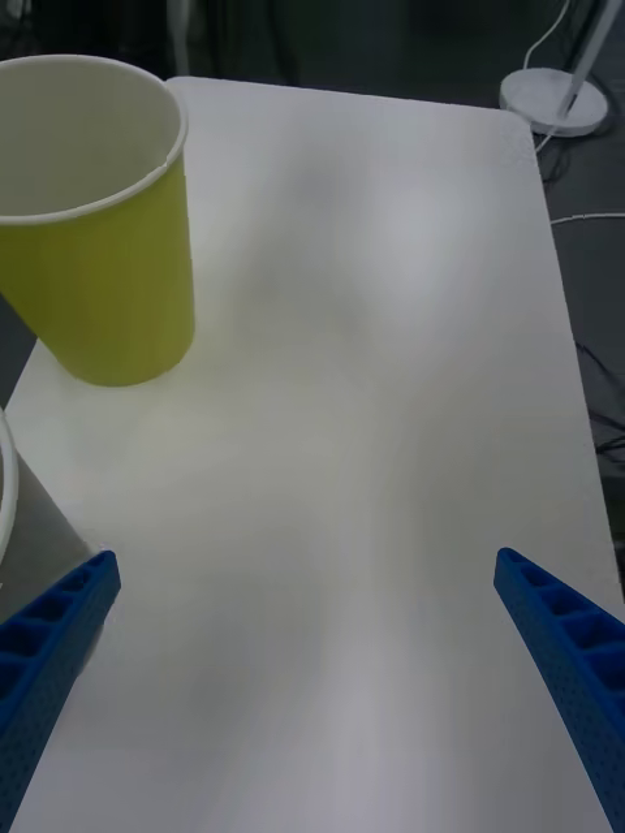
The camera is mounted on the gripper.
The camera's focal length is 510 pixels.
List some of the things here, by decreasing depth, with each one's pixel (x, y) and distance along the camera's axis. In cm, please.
white lamp stand: [554, 102]; 223.7 cm
black cable: [555, 158]; 212.3 cm
yellow-green paper cup: [95, 247]; 36.0 cm

